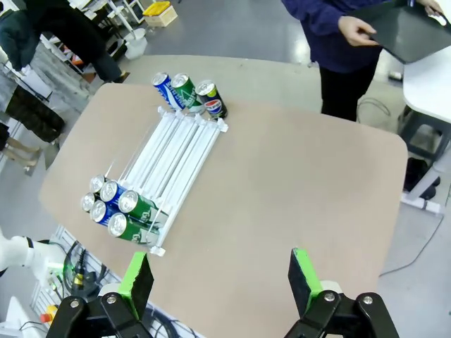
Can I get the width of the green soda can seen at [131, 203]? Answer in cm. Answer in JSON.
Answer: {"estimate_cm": 4.8}
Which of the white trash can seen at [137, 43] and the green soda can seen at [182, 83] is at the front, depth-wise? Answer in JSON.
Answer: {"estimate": "green soda can"}
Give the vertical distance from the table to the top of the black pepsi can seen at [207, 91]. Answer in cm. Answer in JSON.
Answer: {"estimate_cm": 11.5}
